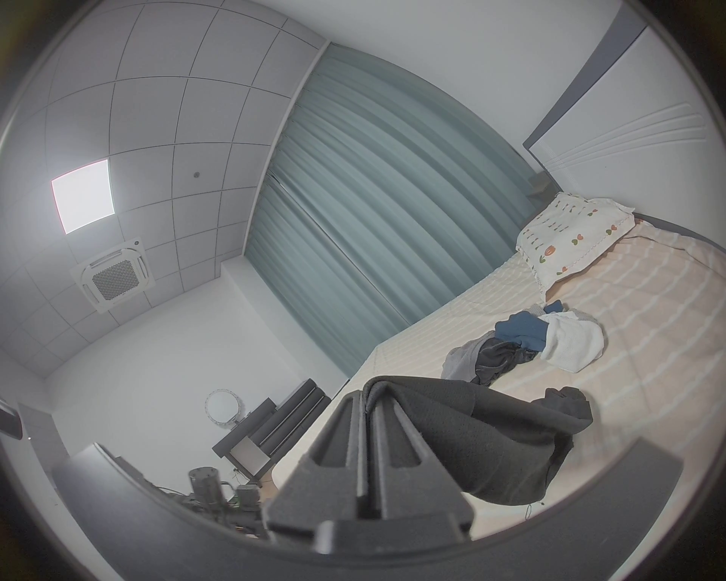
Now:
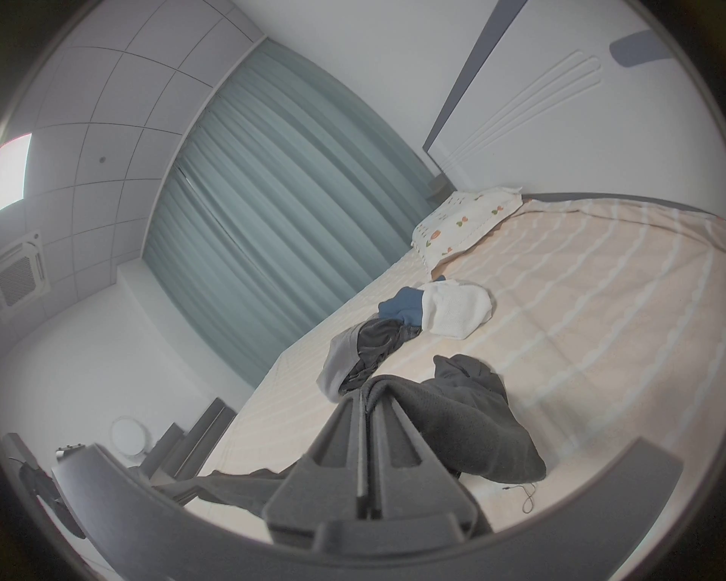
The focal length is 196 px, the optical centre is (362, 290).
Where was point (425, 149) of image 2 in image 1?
[526, 147]
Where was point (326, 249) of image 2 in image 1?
[424, 249]
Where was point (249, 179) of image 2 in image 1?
[344, 183]
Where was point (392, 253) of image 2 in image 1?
[492, 254]
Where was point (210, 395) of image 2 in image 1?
[303, 376]
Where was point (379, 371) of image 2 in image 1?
[492, 389]
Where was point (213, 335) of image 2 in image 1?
[310, 324]
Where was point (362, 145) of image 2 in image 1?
[455, 141]
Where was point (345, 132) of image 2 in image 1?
[436, 129]
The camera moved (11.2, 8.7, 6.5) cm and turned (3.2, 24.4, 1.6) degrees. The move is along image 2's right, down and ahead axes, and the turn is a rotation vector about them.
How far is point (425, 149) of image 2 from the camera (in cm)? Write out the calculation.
Match in image 1: (526, 147)
Lens distortion: too large to triangulate
Depth ≈ 99.9 cm
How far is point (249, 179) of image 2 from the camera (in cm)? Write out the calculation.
Match in image 1: (344, 183)
Lens distortion: too large to triangulate
Depth ≈ 147.3 cm
